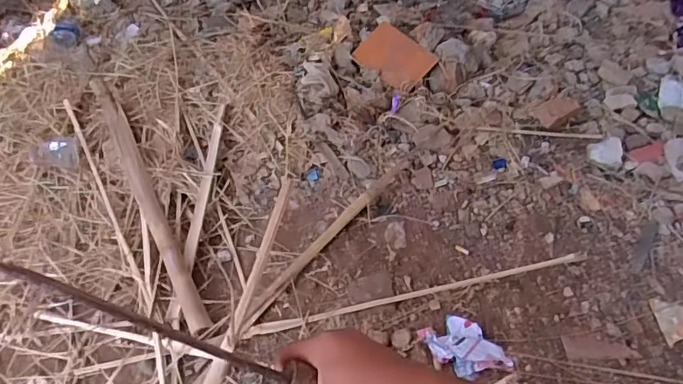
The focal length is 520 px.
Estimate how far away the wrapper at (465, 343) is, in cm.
82.7
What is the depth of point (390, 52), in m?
1.281
